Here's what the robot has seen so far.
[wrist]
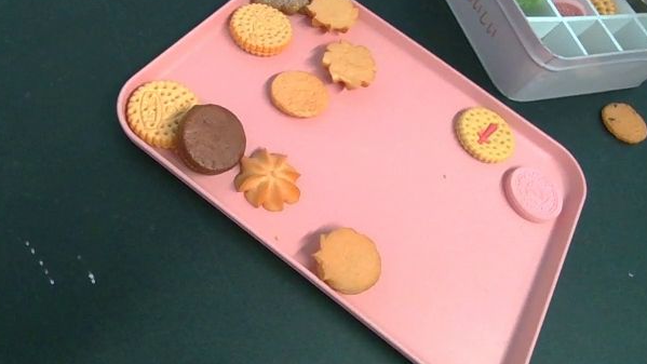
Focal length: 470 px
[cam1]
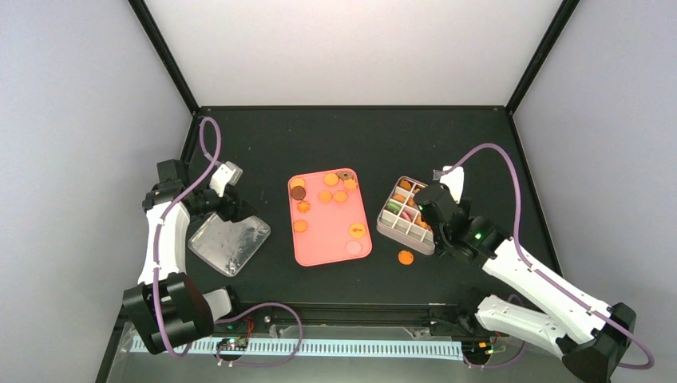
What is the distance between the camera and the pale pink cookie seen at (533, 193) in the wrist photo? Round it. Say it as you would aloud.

fourteen inches

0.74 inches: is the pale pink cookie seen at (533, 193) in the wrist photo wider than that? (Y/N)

Y

